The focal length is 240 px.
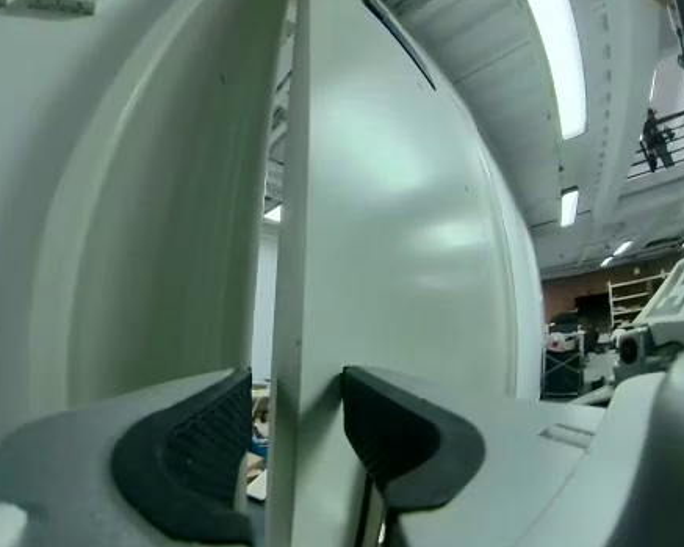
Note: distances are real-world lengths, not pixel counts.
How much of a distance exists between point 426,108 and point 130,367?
424 mm

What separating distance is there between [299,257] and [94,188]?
0.116 meters

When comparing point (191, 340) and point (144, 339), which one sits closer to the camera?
point (144, 339)

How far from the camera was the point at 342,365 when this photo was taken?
110 mm

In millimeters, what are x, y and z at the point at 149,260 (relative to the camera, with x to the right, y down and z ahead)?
(-98, -5, 96)

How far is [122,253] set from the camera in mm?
86

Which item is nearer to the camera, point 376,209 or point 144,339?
point 144,339

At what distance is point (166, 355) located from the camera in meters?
0.102

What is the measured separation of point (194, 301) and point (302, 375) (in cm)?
7.1

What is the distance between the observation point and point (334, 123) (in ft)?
0.406

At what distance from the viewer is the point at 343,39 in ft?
0.499

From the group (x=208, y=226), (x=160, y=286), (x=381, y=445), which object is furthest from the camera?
(x=208, y=226)

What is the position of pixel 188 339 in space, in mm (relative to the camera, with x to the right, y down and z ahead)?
(-80, 37, 108)

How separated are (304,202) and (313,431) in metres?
0.104

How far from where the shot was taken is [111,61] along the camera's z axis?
2.95 inches

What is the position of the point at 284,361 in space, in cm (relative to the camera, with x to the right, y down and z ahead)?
(-2.4, 3.8, 9.6)

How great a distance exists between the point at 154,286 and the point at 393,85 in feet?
0.940

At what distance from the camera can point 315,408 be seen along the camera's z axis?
98 millimetres

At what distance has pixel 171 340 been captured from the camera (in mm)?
101

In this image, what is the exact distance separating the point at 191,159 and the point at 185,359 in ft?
0.396

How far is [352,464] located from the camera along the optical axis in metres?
0.111

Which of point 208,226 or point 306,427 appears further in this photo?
point 208,226

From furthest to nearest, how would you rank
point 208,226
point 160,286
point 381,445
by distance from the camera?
point 208,226, point 160,286, point 381,445
